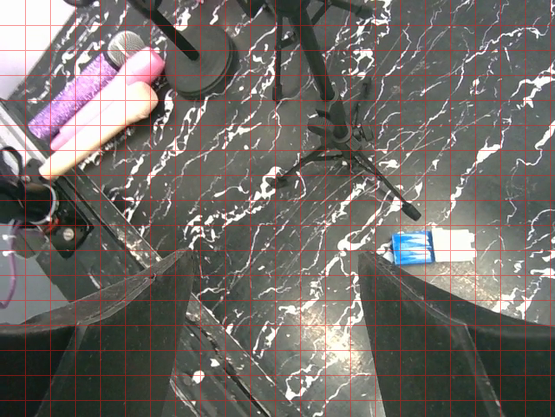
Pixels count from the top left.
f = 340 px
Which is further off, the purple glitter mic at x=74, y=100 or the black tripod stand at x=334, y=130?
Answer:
The purple glitter mic
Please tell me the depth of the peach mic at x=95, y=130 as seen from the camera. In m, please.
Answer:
0.523 meters
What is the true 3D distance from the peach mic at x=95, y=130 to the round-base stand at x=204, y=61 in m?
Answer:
0.201 meters
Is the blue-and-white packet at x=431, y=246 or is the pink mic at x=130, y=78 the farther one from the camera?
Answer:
The pink mic
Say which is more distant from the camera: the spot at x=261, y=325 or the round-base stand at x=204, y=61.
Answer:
The round-base stand at x=204, y=61
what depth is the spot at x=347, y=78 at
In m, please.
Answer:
0.437 meters
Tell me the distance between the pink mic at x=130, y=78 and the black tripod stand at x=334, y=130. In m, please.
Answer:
0.360 meters
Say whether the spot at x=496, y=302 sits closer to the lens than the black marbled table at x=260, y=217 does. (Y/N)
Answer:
Y
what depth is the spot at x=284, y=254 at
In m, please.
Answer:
0.423 meters
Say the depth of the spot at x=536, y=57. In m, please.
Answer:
0.372 meters
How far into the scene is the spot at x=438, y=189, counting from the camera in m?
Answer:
0.380 meters
